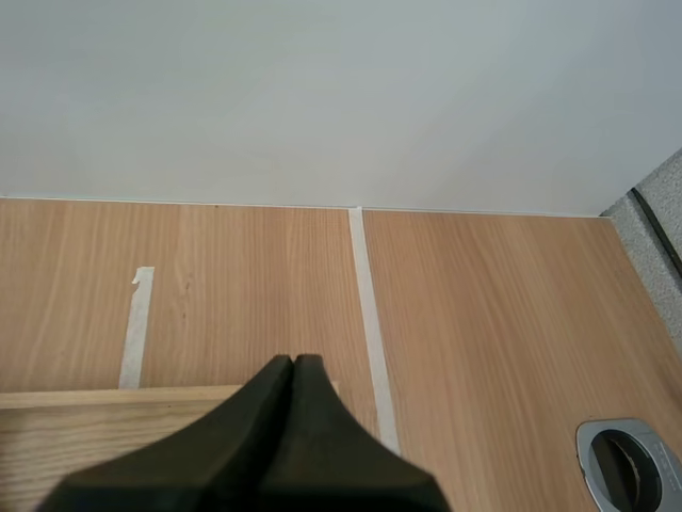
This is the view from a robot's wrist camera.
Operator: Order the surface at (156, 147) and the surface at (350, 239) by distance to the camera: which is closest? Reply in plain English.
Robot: Of the surface at (156, 147) and the surface at (350, 239), the shallower in depth is the surface at (156, 147).
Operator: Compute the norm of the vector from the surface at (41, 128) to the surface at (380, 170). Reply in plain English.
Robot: The actual distance between the surface at (41, 128) and the surface at (380, 170) is close to 9.1 inches.
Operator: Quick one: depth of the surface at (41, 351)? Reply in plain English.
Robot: In this image, the depth of the surface at (41, 351) is roughly 10.2 inches.
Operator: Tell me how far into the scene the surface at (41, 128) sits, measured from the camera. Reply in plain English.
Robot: The distance from the camera to the surface at (41, 128) is 10.1 inches.
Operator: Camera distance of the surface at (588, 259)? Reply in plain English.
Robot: The depth at the surface at (588, 259) is 15.2 inches.
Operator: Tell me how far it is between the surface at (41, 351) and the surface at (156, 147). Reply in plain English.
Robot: The vector from the surface at (41, 351) to the surface at (156, 147) has a length of 5.9 inches.
